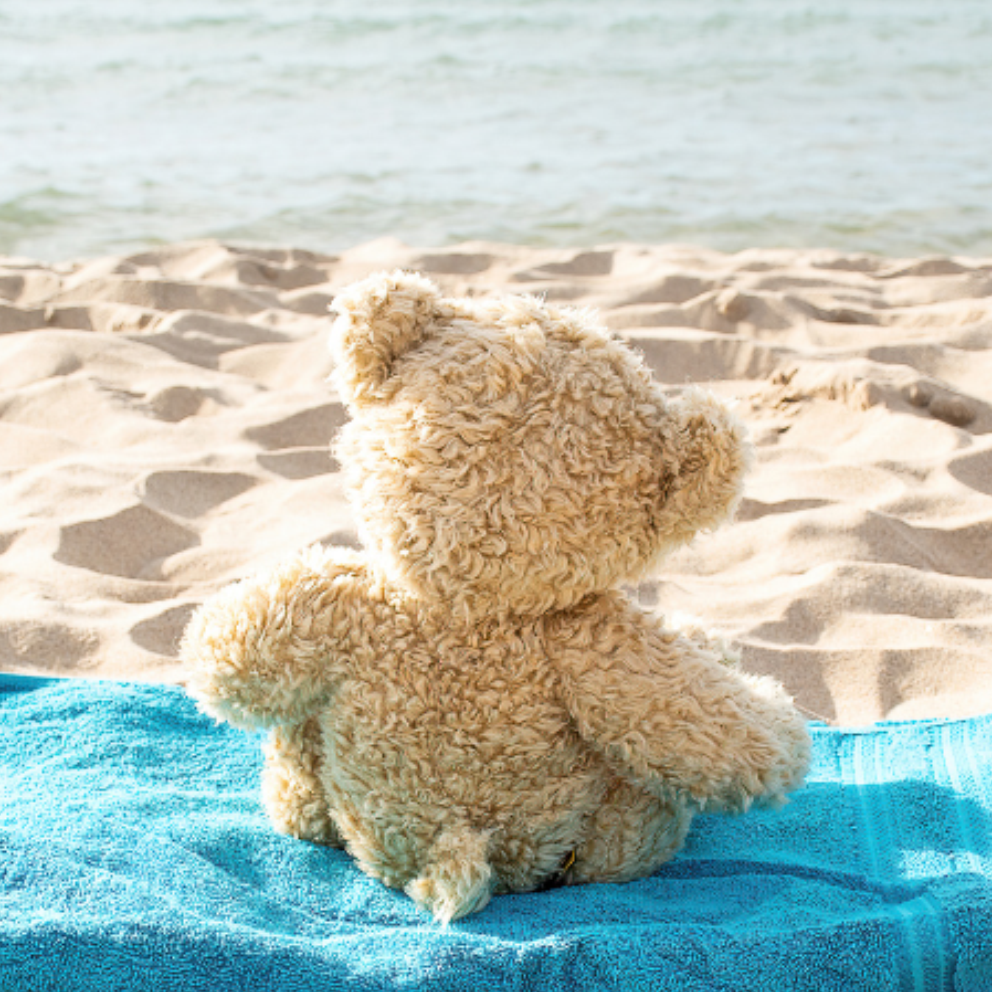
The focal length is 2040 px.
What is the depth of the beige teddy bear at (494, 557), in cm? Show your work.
Opposite edges: (434, 283), (434, 916)
True span ≈ 28.0 cm
Span in pixels = 916 - 283 = 633 px
Depth = focal length × true span / span in pixels = 2040 × 28.0 / 633 = 90.2 cm
